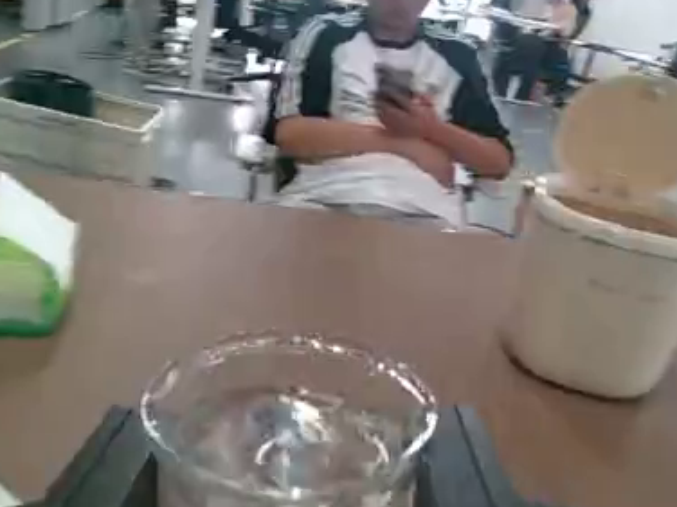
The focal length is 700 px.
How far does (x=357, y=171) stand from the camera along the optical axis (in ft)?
4.54

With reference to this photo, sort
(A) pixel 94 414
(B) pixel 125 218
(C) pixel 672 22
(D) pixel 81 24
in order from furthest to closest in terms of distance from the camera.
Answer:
(D) pixel 81 24 > (C) pixel 672 22 > (B) pixel 125 218 > (A) pixel 94 414

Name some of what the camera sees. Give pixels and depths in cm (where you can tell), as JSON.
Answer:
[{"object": "measuring cup", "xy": [285, 455]}, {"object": "seated person", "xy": [388, 76], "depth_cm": 130.2}]

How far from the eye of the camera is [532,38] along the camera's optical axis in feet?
17.83

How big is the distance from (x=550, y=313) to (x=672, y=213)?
5.59 inches

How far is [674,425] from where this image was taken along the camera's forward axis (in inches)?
20.22

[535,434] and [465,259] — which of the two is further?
[465,259]

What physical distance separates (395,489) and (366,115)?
137.8 centimetres

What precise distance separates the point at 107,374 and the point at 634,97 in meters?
0.42

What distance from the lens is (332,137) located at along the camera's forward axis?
55.31 inches

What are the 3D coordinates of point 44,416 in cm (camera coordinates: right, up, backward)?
(-16.9, -9.4, -40.6)

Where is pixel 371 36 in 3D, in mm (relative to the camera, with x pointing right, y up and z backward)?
(75, 487, -1535)

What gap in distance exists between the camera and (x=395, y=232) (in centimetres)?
77.9

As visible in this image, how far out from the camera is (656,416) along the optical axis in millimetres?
519

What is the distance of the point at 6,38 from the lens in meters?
5.21

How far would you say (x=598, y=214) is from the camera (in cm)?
57.3

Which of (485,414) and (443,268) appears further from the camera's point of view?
(443,268)

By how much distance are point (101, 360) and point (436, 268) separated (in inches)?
14.00
